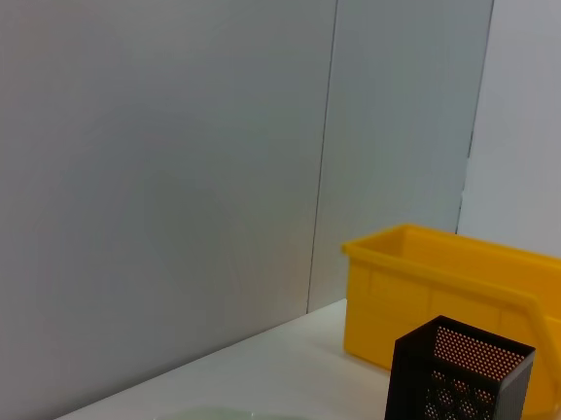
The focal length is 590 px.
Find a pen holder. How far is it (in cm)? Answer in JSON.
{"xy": [453, 393], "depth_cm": 38.4}
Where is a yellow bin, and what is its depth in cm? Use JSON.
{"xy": [443, 286], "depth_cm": 53.7}
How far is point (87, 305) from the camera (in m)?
0.490
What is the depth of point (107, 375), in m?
0.522
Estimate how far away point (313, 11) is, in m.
0.619
